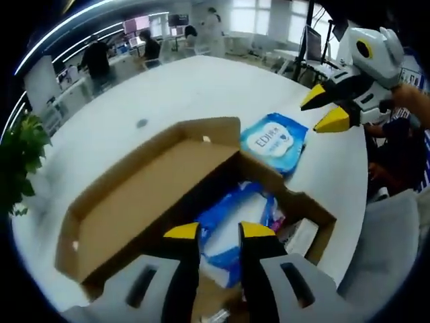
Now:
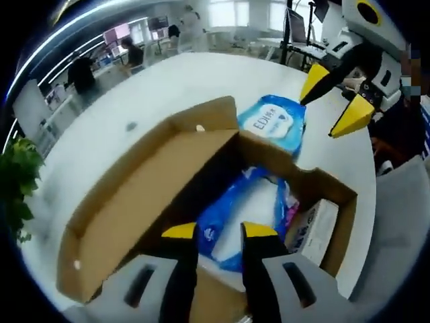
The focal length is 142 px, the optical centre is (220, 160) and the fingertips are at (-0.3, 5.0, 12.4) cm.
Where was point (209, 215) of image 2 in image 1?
[205, 218]
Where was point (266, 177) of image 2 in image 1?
[258, 191]
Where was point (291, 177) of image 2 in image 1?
[280, 195]
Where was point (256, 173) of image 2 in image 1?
[251, 187]
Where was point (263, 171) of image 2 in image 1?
[256, 186]
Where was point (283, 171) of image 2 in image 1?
[274, 189]
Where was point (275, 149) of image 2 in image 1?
[268, 170]
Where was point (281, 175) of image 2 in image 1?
[272, 192]
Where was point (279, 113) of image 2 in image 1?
[281, 133]
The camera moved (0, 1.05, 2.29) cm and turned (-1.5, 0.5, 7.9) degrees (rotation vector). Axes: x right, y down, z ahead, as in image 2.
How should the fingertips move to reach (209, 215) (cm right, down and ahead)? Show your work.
Same point in image 1: (205, 218)
Lens distortion: small
Without the rotation = (205, 218) rotated by (1.5, -0.5, -7.9) degrees = (212, 215)
Shift in x = 212 - 209 = 3 px, too small to triangulate
Depth by eye ~ 13.5 cm
Right of the camera ~ -1.1 cm
Down from the camera ~ 5.5 cm
From the fingertips = (right, down, depth) - fingertips = (-1.1, 5.5, 13.5) - (-0.3, 5.0, 12.4) = (-0.8, 0.5, 1.1) cm
Between the fingers? maybe
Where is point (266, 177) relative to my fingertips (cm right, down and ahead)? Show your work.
Same point in image 1: (258, 191)
Lens distortion: small
Without the rotation = (258, 191) rotated by (1.5, -0.5, -7.9) degrees = (260, 182)
Shift in x = 260 - 266 = -6 px, too small to triangulate
Depth by eye ~ 17.4 cm
Right of the camera ~ 5.9 cm
Down from the camera ~ 2.2 cm
From the fingertips = (right, down, depth) - fingertips = (5.9, 2.2, 17.4) - (-0.3, 5.0, 12.4) = (6.2, -2.8, 5.0) cm
Between the fingers? no
